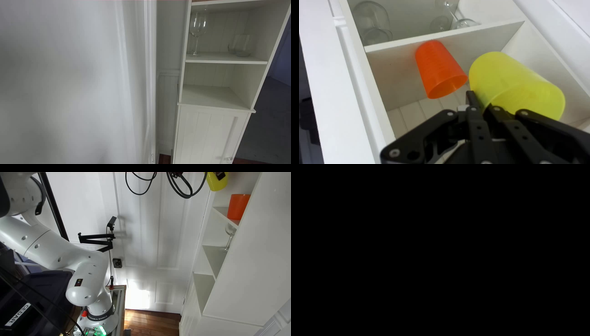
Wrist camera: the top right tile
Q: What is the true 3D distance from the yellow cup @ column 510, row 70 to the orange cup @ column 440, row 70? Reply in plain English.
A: 12.2 cm or so.
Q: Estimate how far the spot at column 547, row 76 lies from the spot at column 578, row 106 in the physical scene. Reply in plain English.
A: roughly 8.0 cm
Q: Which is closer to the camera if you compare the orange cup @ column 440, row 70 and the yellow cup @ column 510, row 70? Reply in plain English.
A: Should be the yellow cup.
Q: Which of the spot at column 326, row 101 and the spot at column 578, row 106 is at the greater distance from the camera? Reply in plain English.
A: The spot at column 326, row 101.
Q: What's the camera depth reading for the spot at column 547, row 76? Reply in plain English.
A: 36.5 cm or so.
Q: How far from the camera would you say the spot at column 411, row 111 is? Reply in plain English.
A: Maybe 51.6 cm.
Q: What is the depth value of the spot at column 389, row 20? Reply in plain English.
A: About 49.4 cm from the camera.
